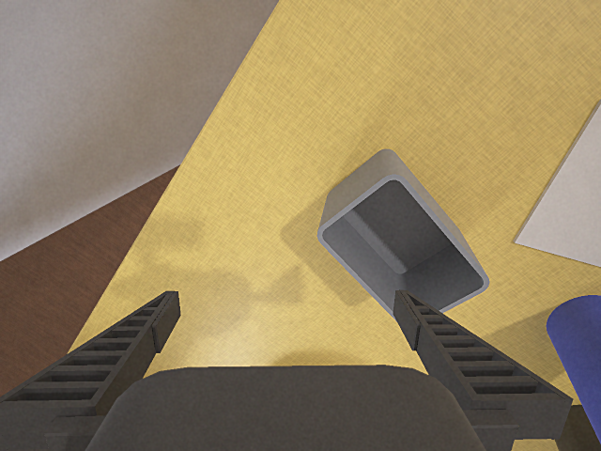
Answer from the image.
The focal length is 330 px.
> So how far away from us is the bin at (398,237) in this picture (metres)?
The bin at (398,237) sits about 0.272 metres away.
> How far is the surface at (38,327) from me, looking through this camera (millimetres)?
It's about 1819 millimetres away.
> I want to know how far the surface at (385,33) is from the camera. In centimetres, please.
The surface at (385,33) sits about 21.5 centimetres away.
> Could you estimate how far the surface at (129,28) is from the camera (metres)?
Depth: 0.371 metres.
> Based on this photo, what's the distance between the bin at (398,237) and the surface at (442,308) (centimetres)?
Roughly 7.0 centimetres in a straight line.
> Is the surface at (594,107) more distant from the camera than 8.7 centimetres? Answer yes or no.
Yes.
